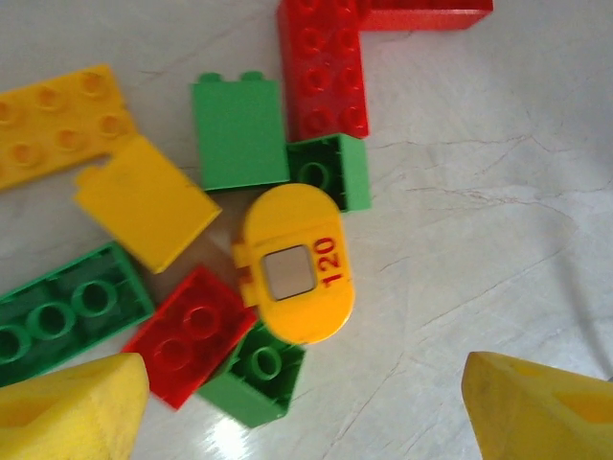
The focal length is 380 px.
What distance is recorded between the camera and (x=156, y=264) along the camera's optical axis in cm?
13.2

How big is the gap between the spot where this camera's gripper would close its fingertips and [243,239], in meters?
0.064

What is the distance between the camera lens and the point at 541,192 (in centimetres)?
21.3

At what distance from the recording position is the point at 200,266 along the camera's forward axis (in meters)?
0.145

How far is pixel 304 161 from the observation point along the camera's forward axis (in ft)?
0.523

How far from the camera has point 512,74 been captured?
20.4 centimetres

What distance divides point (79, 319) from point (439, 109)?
0.620ft

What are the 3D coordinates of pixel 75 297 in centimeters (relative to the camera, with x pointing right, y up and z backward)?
(-8.2, -2.4, -13.5)

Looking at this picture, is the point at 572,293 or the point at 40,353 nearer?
the point at 40,353

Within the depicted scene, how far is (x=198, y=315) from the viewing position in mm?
148

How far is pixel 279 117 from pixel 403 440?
0.175m

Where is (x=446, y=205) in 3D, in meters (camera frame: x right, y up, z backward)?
(0.077, 0.014, -0.197)

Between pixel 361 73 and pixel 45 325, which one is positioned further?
pixel 361 73

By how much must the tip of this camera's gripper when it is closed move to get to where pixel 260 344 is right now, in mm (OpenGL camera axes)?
(-18, -14, -69)

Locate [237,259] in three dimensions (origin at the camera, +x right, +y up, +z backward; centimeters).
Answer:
(-2.5, -1.1, -14.6)

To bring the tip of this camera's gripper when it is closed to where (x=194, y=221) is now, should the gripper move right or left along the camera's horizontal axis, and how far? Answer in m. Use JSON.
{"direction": "left", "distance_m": 0.039}

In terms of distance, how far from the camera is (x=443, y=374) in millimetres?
202

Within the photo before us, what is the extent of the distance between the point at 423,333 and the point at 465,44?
15.4 cm

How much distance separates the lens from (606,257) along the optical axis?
22.8cm

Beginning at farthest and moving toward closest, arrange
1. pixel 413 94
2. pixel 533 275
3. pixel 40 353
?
pixel 533 275, pixel 413 94, pixel 40 353

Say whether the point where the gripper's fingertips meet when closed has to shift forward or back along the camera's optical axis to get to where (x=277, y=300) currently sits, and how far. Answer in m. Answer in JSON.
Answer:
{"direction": "forward", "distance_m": 0.051}

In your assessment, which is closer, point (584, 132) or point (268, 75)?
point (268, 75)

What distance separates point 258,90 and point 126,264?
8.0 cm

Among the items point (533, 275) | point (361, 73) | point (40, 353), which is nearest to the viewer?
point (40, 353)

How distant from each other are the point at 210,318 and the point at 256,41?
12.3 cm

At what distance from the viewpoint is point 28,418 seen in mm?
71

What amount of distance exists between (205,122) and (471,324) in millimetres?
171
